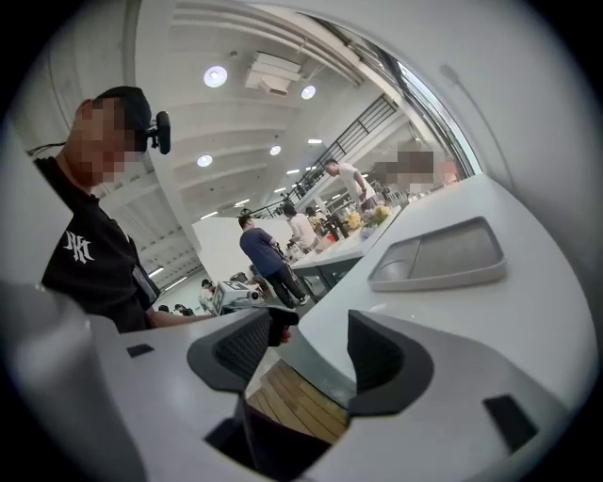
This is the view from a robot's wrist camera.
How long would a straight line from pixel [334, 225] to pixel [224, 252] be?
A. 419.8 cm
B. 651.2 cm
A
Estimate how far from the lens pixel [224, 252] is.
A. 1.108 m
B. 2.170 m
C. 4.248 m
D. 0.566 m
C
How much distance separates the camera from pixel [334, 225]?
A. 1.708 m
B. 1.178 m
B
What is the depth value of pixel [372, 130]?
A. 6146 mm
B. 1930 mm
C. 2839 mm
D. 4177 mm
D
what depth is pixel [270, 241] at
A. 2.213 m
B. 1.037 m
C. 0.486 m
A
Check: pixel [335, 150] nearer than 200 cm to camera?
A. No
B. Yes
A
